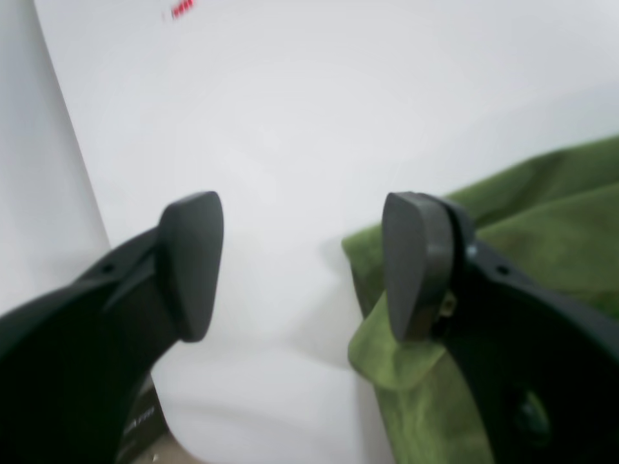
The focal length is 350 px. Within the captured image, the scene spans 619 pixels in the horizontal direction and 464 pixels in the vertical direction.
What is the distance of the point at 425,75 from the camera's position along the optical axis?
19.1 centimetres

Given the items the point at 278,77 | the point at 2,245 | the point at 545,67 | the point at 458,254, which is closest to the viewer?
the point at 458,254

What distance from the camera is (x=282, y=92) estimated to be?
0.232 metres

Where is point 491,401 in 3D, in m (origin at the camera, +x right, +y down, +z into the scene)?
(0.040, 0.037, 0.076)

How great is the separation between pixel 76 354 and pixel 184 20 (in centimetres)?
27.0

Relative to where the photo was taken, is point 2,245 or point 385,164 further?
point 2,245

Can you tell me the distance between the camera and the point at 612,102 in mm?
157

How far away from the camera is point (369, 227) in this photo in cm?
21.5

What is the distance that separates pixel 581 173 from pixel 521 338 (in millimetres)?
140

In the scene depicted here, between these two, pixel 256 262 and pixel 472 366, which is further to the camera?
pixel 256 262

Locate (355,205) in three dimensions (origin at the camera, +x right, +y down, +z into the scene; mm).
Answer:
(29, -17, 221)

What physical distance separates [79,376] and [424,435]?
218 mm

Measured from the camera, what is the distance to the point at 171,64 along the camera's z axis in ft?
0.893

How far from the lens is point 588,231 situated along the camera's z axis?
164mm

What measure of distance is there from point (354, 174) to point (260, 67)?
98mm

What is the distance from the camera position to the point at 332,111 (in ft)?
0.716

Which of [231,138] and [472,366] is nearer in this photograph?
[472,366]

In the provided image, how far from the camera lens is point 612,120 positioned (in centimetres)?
15.8

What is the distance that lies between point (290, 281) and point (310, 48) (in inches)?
6.11

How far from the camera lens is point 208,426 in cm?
32.4

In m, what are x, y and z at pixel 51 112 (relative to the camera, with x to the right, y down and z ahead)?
(-0.343, -0.160, 0.468)

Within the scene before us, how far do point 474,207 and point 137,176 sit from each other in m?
0.274

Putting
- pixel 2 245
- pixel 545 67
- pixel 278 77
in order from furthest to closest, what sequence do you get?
pixel 2 245
pixel 278 77
pixel 545 67
